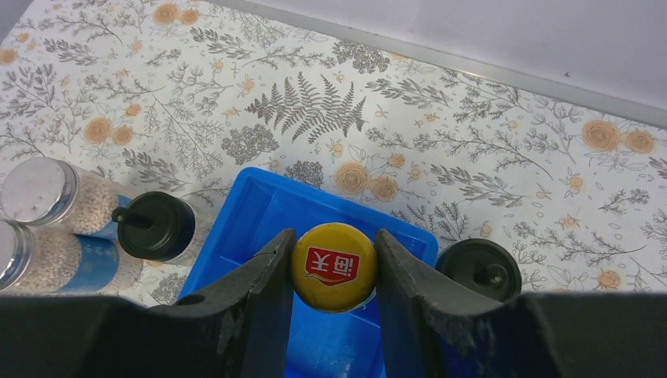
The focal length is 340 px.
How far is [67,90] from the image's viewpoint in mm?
489

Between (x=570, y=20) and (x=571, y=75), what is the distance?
85 mm

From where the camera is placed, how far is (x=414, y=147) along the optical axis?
1.341 ft

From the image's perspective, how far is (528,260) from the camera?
0.360 m

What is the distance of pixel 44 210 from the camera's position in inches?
10.63

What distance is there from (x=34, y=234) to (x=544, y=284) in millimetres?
479

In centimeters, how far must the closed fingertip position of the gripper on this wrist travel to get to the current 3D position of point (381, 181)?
26.0

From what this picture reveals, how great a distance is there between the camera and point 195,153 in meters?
0.438

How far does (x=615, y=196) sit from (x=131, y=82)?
24.77 inches

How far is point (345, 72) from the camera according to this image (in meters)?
0.448

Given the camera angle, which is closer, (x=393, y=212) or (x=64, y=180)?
(x=64, y=180)

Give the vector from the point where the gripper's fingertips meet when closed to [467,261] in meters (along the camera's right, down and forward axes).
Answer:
(0.101, 0.034, 0.110)

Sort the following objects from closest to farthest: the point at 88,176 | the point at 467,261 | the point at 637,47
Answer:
1. the point at 467,261
2. the point at 88,176
3. the point at 637,47

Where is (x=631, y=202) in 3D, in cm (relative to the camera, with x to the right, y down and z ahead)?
(32.0, 1.1, 36.4)

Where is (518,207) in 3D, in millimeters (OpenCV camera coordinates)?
(202, 16, 376)

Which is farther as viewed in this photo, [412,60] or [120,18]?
[120,18]

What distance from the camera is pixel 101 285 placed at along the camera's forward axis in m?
0.354

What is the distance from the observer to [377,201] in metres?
0.395

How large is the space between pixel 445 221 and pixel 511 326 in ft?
1.183

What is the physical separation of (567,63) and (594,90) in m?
0.054

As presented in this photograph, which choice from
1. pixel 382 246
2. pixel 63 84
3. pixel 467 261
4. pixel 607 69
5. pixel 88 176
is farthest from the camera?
pixel 63 84

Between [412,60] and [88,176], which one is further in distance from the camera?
[412,60]

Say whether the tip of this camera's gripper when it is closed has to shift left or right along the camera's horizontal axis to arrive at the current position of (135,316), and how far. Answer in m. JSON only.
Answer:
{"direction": "left", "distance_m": 0.021}

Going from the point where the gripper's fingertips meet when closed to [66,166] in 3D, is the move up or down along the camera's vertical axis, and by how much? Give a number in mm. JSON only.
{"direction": "up", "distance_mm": 40}

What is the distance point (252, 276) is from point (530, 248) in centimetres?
35.9

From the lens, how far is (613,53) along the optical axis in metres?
0.354

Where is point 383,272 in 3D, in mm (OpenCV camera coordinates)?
(15, 26, 111)
